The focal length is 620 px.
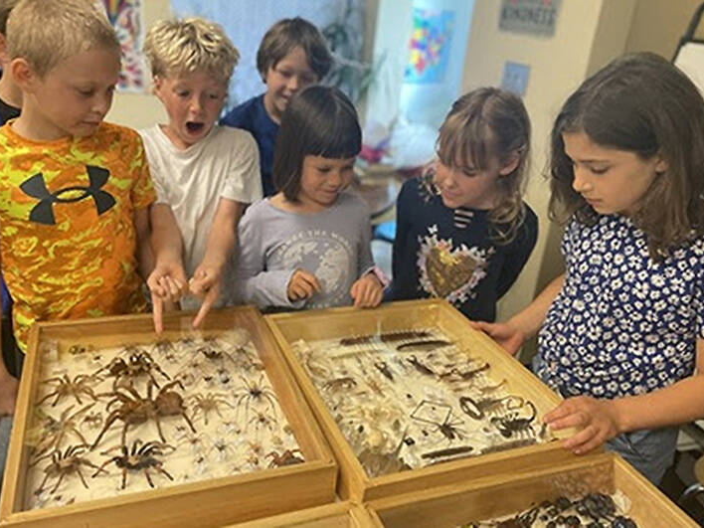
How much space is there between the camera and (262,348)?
118 centimetres

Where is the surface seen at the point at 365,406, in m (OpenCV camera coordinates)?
(0.02, 0.25, 1.08)

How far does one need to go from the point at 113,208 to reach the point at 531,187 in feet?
3.03

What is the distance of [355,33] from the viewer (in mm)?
2191

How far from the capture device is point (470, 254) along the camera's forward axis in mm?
1475

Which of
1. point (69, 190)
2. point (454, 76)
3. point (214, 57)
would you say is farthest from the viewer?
point (454, 76)

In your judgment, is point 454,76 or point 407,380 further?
point 454,76

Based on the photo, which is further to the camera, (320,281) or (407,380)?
(320,281)

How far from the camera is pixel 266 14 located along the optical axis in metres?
2.17

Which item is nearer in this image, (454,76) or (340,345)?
(340,345)

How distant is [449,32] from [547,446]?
1.26 meters

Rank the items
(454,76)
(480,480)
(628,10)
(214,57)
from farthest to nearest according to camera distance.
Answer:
(628,10)
(454,76)
(214,57)
(480,480)

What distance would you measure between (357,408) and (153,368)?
1.23ft

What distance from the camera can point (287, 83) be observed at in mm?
1614

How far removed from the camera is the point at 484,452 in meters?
0.99

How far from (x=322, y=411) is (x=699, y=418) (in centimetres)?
66

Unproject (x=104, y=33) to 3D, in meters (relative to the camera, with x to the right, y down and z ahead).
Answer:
(-0.42, -0.39, 1.05)

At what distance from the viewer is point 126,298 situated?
126cm

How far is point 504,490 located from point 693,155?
2.06 feet

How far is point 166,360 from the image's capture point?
114 centimetres

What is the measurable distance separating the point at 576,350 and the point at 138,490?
2.76 ft

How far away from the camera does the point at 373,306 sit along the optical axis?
4.40 feet

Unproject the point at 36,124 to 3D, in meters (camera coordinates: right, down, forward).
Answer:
(-0.55, -0.24, 1.07)
